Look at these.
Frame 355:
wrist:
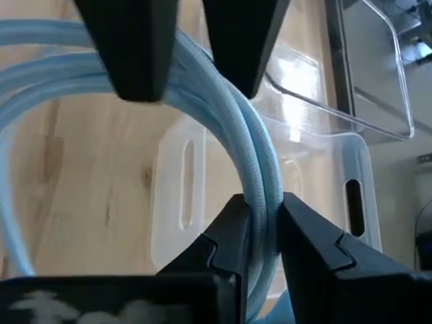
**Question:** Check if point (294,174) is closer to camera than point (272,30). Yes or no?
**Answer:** No.

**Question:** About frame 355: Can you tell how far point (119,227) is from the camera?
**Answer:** Along the camera's viewing axis, point (119,227) is 230 millimeters out.

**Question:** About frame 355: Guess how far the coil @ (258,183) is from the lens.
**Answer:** Along the camera's viewing axis, the coil @ (258,183) is 97 millimeters out.

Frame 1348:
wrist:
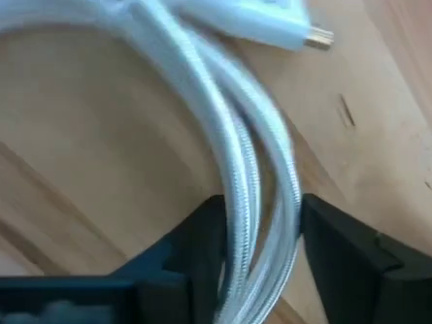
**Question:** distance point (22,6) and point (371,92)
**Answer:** Taking depth into account, point (22,6) and point (371,92) are 104 millimeters apart.

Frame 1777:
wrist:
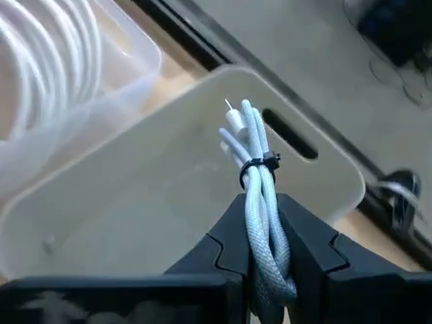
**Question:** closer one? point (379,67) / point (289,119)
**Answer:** For point (379,67) versus point (289,119), closer to the camera is point (289,119).

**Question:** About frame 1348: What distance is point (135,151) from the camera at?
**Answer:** Point (135,151) is at a depth of 96 millimeters.

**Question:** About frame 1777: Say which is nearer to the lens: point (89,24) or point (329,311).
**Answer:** When point (89,24) and point (329,311) are compared by distance to the camera, the closer is point (329,311).

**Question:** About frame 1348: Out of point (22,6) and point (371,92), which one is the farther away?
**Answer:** Of point (22,6) and point (371,92), the camera is farther from point (371,92).

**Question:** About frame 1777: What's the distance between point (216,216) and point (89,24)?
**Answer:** The real-world distance between point (216,216) and point (89,24) is approximately 175 millimeters.

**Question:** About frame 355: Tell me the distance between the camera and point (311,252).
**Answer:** As far as I can tell, point (311,252) is 73 millimeters from the camera.

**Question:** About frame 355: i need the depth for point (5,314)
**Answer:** The distance from the camera to point (5,314) is 38 millimeters.

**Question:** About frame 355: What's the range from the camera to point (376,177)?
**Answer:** Measured from the camera, point (376,177) is 2138 millimeters away.

